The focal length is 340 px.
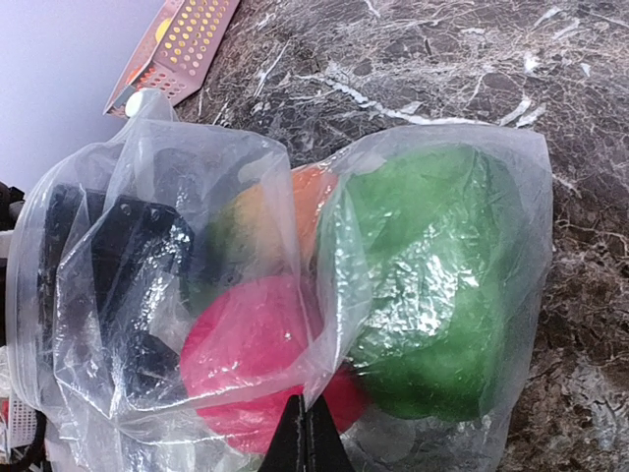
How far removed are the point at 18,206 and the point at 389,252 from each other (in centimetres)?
24.5

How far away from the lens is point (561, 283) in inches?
4.12

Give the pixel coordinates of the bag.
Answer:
[295,197]

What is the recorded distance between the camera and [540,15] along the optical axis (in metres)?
0.132

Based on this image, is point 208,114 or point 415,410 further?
point 208,114

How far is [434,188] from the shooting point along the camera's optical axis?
8.2cm

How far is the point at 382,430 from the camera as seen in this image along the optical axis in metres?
0.115

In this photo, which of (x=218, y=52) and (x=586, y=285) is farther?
(x=218, y=52)

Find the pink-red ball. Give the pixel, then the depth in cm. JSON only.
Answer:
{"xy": [251, 354], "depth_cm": 9.6}

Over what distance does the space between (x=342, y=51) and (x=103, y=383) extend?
0.264m

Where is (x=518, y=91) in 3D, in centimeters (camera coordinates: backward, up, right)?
(-13.5, 7.3, 10.7)

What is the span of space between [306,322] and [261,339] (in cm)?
1.4

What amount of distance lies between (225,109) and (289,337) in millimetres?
293

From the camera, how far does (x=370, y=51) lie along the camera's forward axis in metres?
0.214

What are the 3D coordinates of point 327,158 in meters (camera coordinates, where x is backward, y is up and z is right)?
(-0.208, 0.049, 0.014)

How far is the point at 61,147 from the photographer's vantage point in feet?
1.885

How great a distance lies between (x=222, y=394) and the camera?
0.094m

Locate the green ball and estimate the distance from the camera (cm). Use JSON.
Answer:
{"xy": [432, 285], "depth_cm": 7.8}

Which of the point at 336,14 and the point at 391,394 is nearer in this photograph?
the point at 391,394

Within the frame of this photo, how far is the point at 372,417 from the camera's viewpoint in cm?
11.6
